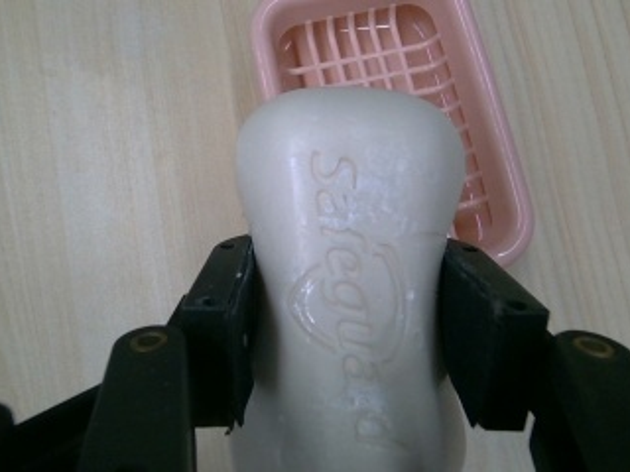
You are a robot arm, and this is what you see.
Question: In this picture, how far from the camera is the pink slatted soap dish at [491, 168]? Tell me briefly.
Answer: Roughly 16cm from the viewpoint.

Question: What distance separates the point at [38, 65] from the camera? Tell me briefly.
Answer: It's 19cm away.

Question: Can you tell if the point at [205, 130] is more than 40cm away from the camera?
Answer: no

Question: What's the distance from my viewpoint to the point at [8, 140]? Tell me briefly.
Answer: Around 18cm.

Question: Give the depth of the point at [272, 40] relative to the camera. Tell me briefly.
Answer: Roughly 16cm.

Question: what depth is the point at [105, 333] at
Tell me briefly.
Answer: Estimated at 17cm.

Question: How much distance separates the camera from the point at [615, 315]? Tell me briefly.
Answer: Approximately 19cm.

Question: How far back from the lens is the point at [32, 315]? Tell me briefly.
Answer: The camera is 17cm from the point at [32, 315].

